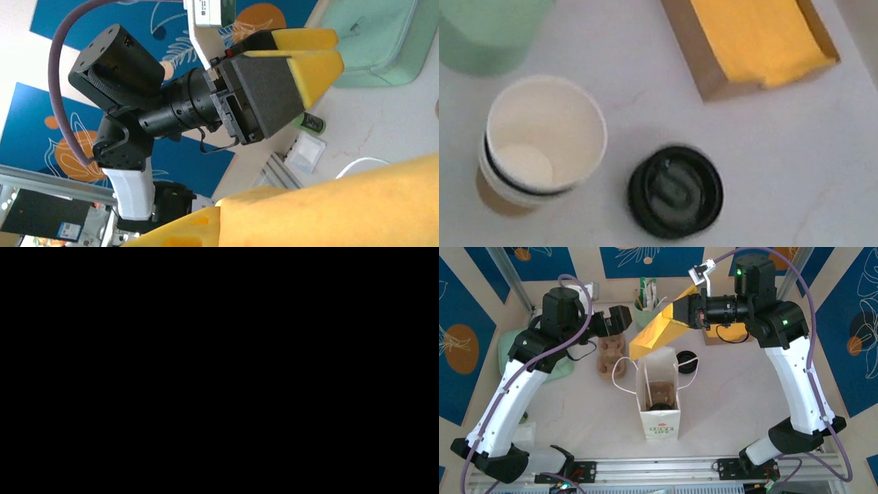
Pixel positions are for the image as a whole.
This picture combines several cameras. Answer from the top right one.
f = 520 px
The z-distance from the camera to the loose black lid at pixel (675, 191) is 20 inches.
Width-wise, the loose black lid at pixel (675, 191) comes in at 4 inches.
